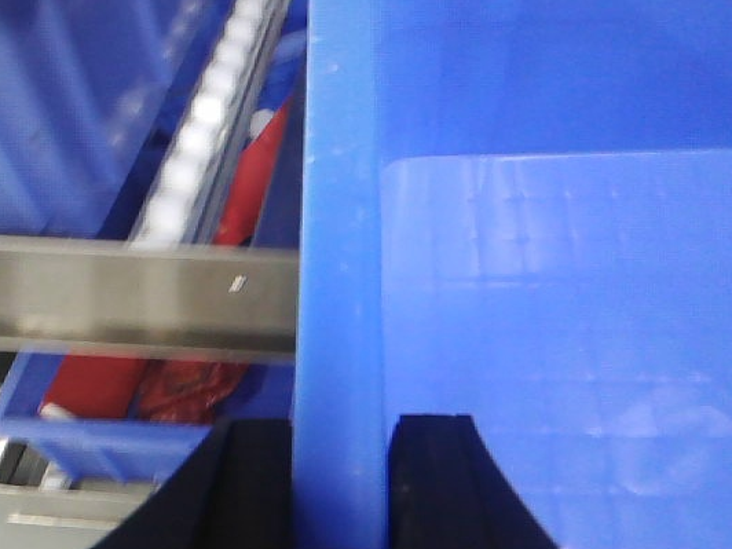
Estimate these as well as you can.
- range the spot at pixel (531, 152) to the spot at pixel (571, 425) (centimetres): 13
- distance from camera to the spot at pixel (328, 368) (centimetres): 12
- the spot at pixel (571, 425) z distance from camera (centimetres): 28
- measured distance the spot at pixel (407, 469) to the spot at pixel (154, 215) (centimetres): 36
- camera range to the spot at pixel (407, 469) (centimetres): 9
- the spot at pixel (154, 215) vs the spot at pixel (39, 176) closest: spot at pixel (39, 176)
